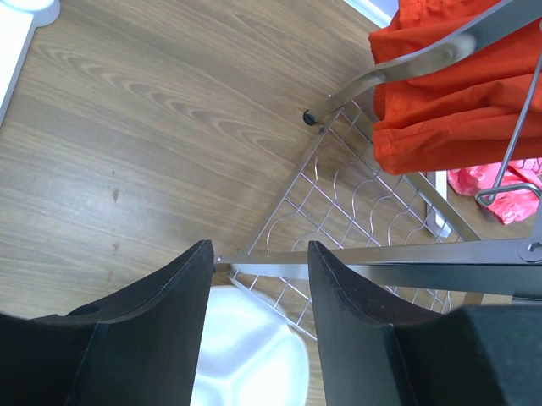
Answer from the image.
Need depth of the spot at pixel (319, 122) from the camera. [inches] Roughly 20.0 in.
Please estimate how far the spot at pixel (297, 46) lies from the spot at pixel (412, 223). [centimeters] roughly 34.7 cm
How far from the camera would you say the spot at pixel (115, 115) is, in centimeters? Roughly 37.9 cm from the viewpoint.
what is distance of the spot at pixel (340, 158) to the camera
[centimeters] It's 51.5 cm away.
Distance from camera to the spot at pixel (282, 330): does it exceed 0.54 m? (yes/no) No
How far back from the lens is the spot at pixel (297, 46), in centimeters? Roughly 50.7 cm.
